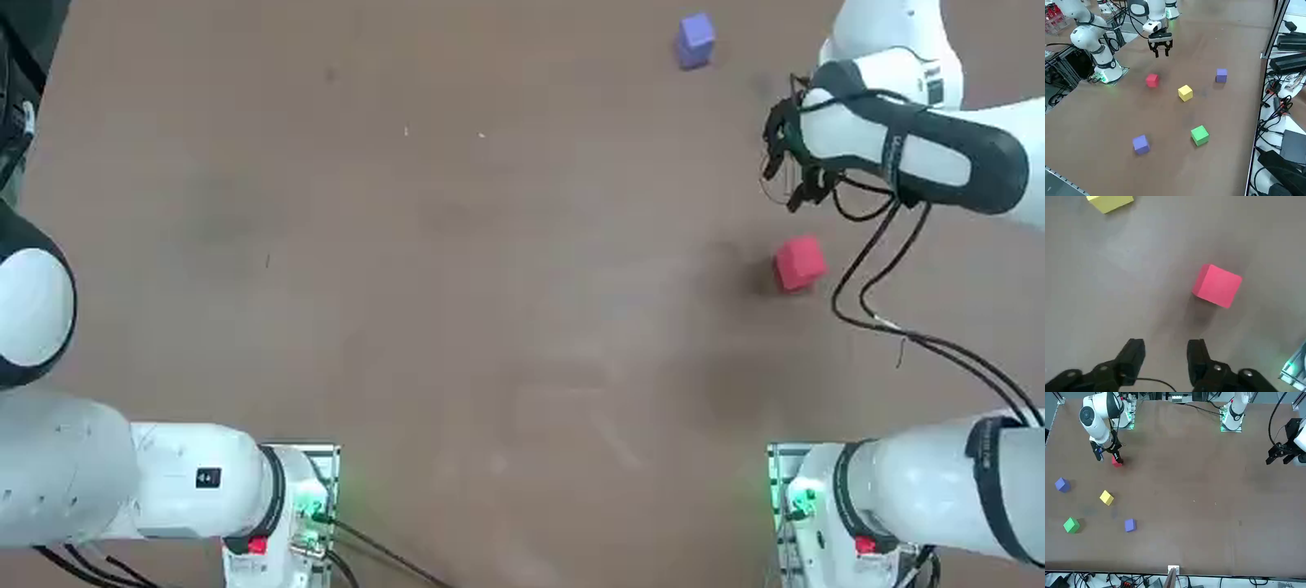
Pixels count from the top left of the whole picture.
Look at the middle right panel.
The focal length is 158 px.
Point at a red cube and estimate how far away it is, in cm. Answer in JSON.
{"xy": [1217, 286], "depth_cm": 26.3}
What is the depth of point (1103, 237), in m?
0.292
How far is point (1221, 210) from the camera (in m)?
0.300
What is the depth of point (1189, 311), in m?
0.329
